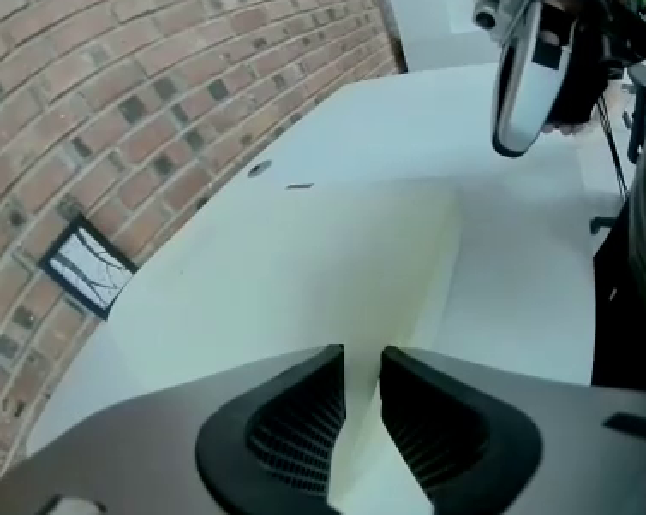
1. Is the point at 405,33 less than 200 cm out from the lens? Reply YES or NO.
YES
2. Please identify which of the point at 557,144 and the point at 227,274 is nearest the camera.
point at 227,274
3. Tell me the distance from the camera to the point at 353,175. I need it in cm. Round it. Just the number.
37
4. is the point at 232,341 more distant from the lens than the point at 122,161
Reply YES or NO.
NO
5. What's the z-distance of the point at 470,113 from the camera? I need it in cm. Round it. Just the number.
35
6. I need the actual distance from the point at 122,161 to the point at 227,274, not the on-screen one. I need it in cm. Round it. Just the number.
39
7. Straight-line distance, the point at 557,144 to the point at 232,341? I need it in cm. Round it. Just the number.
41
